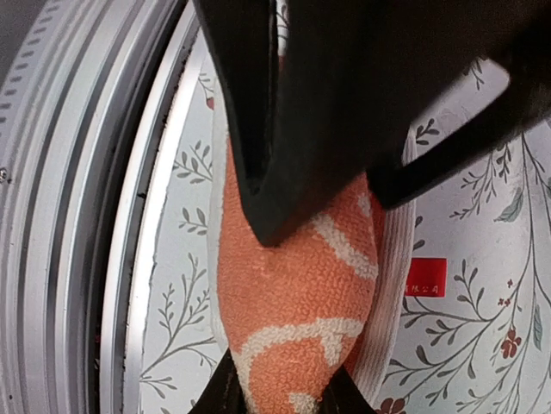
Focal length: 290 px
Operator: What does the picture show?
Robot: A black gripper is over a bunched orange and white cloth lying on a white floral-patterned surface beside a ridged metallic edge.
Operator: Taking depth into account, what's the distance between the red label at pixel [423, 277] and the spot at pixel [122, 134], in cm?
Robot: 16.2 cm
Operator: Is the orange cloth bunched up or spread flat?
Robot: bunched up
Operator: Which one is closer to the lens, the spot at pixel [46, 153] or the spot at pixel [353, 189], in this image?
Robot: the spot at pixel [353, 189]
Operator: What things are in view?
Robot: orange and white cloth, floral-patterned surface, red label, black gripper, ridged metallic edge
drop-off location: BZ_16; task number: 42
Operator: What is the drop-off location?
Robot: BZ_16
